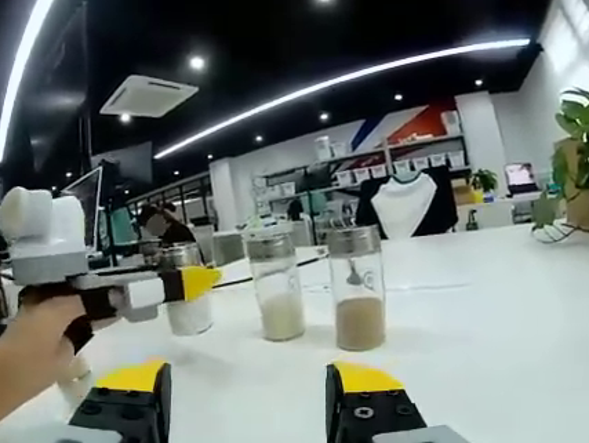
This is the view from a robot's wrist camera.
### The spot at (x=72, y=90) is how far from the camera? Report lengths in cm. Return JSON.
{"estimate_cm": 55.6}

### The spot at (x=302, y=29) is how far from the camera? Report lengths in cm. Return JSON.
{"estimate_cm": 276.8}

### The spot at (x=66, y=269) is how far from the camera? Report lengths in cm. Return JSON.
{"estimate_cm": 15.7}

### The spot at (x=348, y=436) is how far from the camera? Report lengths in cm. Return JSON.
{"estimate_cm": 6.1}

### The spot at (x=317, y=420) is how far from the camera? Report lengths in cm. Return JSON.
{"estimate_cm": 17.1}

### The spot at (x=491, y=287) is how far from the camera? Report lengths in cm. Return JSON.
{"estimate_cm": 35.8}

